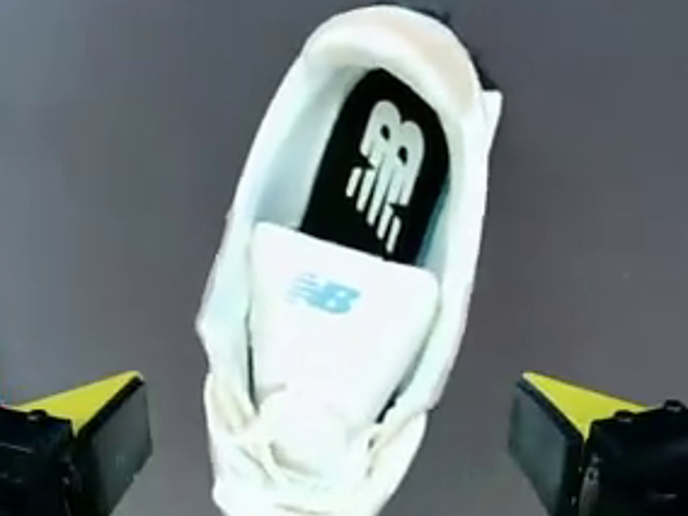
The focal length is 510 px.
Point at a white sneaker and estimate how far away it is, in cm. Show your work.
Position in the image: (345, 272)
Edges: (220, 252), (464, 324)
Apparent size = √((464 - 220)² + (324 - 252)²) = 254 px
Physical size ≈ 9.1 cm
Distance = focal length · physical size / apparent size = 510 · 9.1 / 254 = 18.3 cm
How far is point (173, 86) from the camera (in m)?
0.282
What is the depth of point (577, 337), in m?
0.243
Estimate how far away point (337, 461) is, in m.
0.177
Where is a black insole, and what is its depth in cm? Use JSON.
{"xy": [376, 190], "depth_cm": 21.8}
